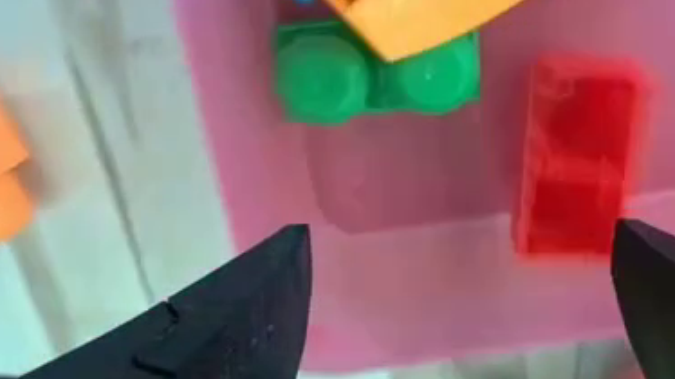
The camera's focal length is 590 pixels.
Input: Give me the depth of point (18, 87).
Output: 0.217 meters.
Input: Checking: how far is point (560, 212) from my camera right now?
Output: 0.177 meters.
Input: Report the depth value at point (73, 8).
Output: 0.205 meters.
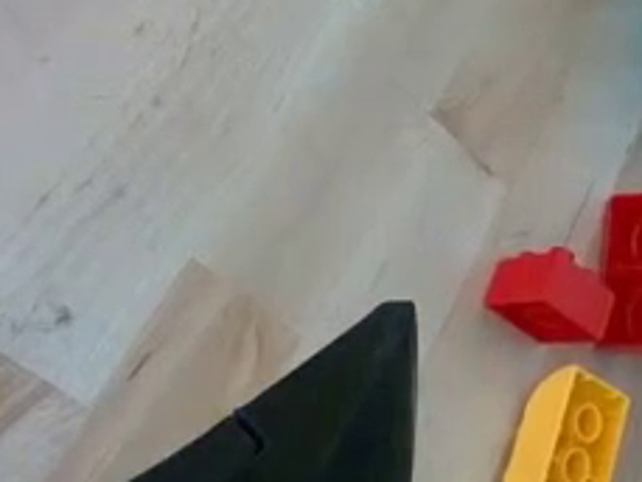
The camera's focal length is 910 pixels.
Input: Give me the depth of point (267, 155).
Output: 0.289 meters.
Input: Checking: how far is point (68, 85) from my camera right now?
Output: 0.261 meters.
Input: Report the depth value at point (21, 71).
Output: 0.256 meters.
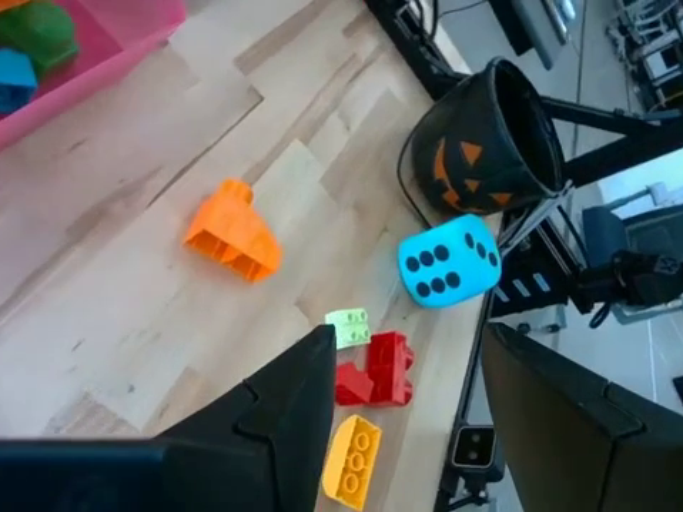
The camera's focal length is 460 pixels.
Input: Give me the depth of point (104, 80).
Output: 0.315 meters.
Input: Checking: how far is point (180, 324) from my camera right now?
Output: 0.317 meters.
Input: Report the depth value at point (613, 120).
Output: 0.595 meters.
